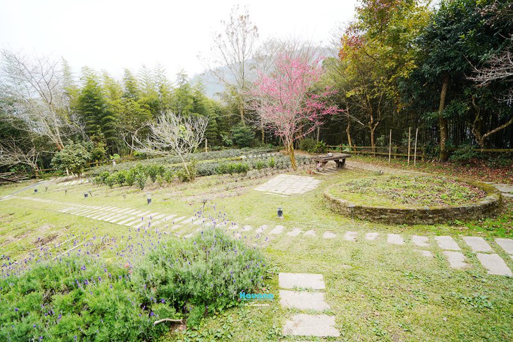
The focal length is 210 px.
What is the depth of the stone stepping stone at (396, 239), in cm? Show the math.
Edges: (387, 238), (403, 240)
True span ≈ 22.5 cm
Span in the image = √((403 − 387)² + (240 − 238)²) = 16 px
Depth = focal length × true span ÷ span in the image = 210 × 22.5 ÷ 16 = 295.3 cm
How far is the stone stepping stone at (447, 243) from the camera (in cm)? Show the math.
Edges: (434, 237), (460, 249)
True span ≈ 36.2 cm
Span in the image = √((460 − 434)² + (249 − 237)²) = 29 px
Depth = focal length × true span ÷ span in the image = 210 × 36.2 ÷ 29 = 262.1 cm
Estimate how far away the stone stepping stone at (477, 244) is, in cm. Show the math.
Edges: (462, 237), (492, 251)
True span ≈ 41.5 cm
Span in the image = √((492 − 462)² + (251 − 237)²) = 33 px
Depth = focal length × true span ÷ span in the image = 210 × 41.5 ÷ 33 = 264.1 cm
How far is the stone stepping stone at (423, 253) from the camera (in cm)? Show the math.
Edges: (413, 250), (433, 255)
True span ≈ 23.5 cm
Span in the image = √((433 − 413)² + (255 − 250)²) = 21 px
Depth = focal length × true span ÷ span in the image = 210 × 23.5 ÷ 21 = 235.0 cm
